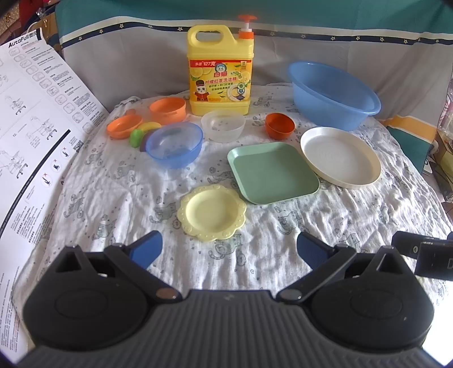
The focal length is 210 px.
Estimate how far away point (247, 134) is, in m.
0.445
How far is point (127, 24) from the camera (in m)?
0.432
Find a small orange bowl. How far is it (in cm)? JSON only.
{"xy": [280, 125], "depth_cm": 44.9}
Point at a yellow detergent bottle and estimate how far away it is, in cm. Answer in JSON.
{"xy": [219, 65], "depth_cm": 41.1}
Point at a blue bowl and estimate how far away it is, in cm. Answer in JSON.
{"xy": [343, 96], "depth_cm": 55.3}
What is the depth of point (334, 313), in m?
0.047
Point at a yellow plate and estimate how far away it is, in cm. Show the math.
Pixel: (211, 212)
Edge pixels: (177, 216), (246, 208)
Size in pixels = √((246 - 177)² + (216 - 208)²) = 69 px
Real size ≈ 10.0 cm
Distance from the camera = focal length × real size / size in pixels = 210 × 10.0 / 69 = 30.4 cm
